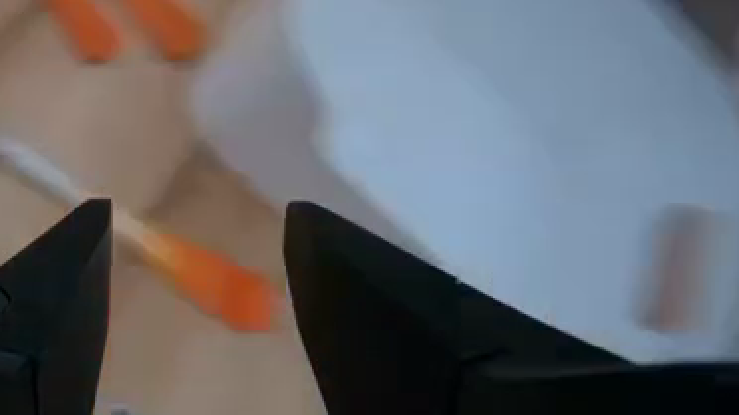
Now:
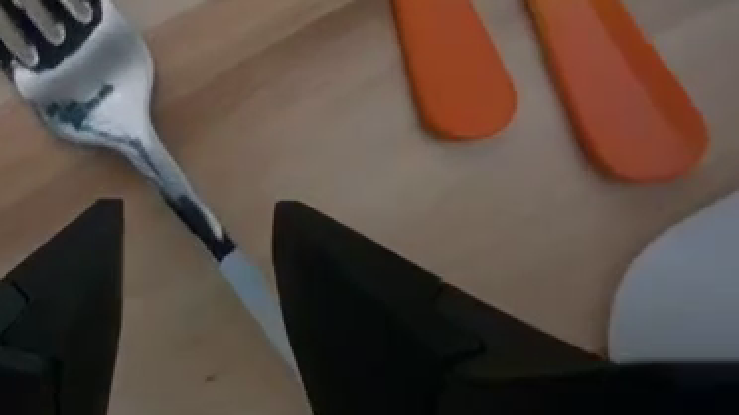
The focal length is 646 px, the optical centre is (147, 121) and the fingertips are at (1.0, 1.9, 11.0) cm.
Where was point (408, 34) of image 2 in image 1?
[60, 17]
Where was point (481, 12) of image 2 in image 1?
out of view
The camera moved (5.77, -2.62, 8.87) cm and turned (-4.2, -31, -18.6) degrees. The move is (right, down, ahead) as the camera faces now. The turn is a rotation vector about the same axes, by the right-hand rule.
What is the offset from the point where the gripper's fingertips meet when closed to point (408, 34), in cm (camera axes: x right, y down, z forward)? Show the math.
Match in image 1: (60, 17)
Lens distortion: small
With the camera's turn undone = (60, 17) rotated by (4.2, 31, 18.6) degrees = (474, -8)
Parallax in x = 474 - 408 = 66 px
Pixels from centre = 474 - 147 = 327 px
Depth = (focal length * move right - pixels from centre * move ahead) / parallax = (646 * 5.77 - 327 * 8.87) / 66 = (3727.42 - 2900.49) / 66 = 826.93 / 66 = 12.5 cm
Right of the camera = (x - centre x) * depth / focal length = (408 - 147) * 12.5 / 646 = 5.1 cm
Down from the camera = (y - centre y) * depth / focal length = (34 - 121) * 12.5 / 646 = -1.7 cm
Offset = (right, down, depth) - fingertips = (5.1, -1.7, 12.5) - (1.0, 1.9, 11.0) = (4.1, -3.6, 1.5) cm
Between the fingers? no
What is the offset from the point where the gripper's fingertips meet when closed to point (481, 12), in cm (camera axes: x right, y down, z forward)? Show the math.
Match in image 1: out of view, so can't triangulate
Estimated depth ~ 12.7 cm
Right of the camera = (x - centre x) * depth / focal length = (481 - 147) * 12.7 / 646 = 6.6 cm
Down from the camera = (y - centre y) * depth / focal length = (12 - 121) * 12.7 / 646 = -2.1 cm
Offset = (right, down, depth) - fingertips = (6.6, -2.1, 12.7) - (1.0, 1.9, 11.0) = (5.6, -4.0, 1.7) cm
Between the fingers? no
